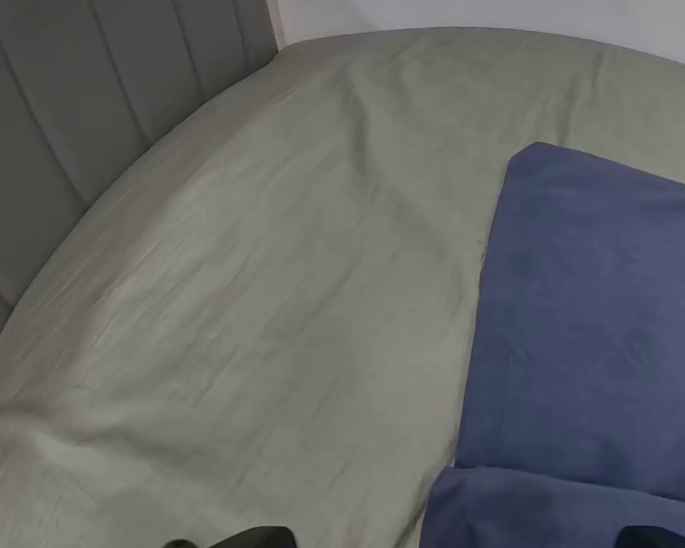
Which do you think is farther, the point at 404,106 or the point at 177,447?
the point at 404,106

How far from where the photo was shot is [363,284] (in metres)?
0.238

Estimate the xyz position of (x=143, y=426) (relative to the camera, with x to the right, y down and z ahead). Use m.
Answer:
(-0.127, 0.083, 0.211)

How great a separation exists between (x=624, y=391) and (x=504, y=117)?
31.8cm

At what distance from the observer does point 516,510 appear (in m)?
0.125

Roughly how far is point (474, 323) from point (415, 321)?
0.033m

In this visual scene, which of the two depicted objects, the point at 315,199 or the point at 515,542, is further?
the point at 315,199

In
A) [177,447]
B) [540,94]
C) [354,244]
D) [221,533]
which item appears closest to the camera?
[221,533]

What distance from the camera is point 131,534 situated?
0.165 metres

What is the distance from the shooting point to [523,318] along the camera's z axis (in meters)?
0.193

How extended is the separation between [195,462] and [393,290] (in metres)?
0.148

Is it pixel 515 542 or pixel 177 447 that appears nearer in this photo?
pixel 515 542

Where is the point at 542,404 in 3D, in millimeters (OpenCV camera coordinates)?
(93, 60, 156)

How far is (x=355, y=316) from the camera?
222mm

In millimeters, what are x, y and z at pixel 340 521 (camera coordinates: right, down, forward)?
(-6, 105, 146)

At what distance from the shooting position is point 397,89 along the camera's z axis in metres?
0.471

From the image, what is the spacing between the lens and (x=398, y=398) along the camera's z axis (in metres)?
0.180

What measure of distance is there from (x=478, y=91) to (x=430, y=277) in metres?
0.324

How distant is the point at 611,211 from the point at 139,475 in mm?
361

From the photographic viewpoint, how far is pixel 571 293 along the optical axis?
7.76 inches

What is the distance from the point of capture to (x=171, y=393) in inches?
8.71

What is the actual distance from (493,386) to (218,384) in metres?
0.153

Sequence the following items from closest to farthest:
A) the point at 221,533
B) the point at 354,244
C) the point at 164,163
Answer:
the point at 221,533 < the point at 354,244 < the point at 164,163
